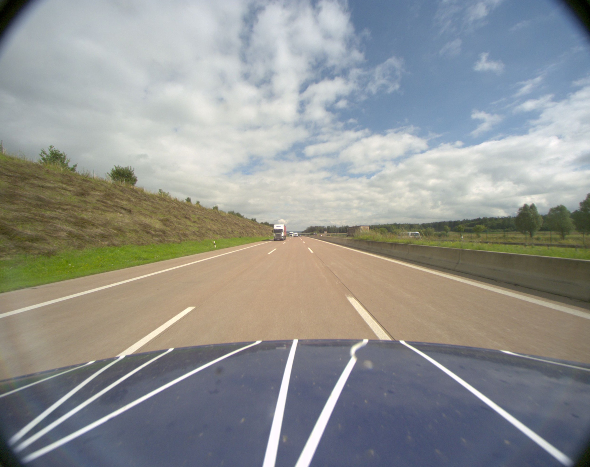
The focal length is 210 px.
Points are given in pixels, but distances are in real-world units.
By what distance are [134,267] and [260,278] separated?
8418 millimetres

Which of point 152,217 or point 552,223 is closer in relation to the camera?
point 152,217

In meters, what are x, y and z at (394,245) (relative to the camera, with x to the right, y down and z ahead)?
(6.10, 0.63, 12.80)

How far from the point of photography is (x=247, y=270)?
9.67 meters

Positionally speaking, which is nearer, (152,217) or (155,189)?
(152,217)

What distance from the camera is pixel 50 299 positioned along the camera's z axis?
6022mm

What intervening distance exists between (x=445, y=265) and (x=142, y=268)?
584 inches

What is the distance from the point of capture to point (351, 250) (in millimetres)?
18722

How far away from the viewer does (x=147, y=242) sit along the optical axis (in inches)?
800

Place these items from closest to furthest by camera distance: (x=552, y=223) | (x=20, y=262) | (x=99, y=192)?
(x=20, y=262) → (x=99, y=192) → (x=552, y=223)

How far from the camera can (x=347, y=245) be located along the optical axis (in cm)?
2409

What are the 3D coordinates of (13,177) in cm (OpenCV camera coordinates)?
(-2228, -454, 1633)

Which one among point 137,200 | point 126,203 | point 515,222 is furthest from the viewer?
point 515,222

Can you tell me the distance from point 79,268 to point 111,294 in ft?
27.5

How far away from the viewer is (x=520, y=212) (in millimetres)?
65358

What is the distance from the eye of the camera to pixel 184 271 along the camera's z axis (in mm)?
9849

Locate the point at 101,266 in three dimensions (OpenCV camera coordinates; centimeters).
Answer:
(-1131, 177, 1204)

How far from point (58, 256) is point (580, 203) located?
9446cm

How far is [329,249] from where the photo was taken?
65.1ft

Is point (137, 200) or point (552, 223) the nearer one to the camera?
point (137, 200)

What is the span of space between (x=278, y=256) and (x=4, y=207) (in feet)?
57.6

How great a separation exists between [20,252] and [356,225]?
2455 inches

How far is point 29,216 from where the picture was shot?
13.6 m
